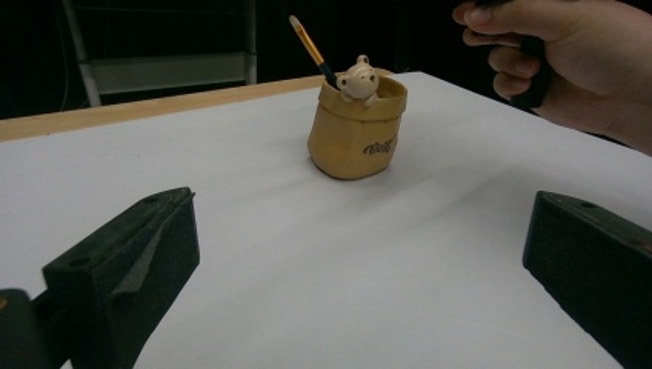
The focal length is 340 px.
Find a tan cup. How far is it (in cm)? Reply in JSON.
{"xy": [354, 134], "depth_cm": 28.1}
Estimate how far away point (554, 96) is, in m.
0.256
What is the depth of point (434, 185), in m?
0.321
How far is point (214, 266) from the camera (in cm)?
21.1
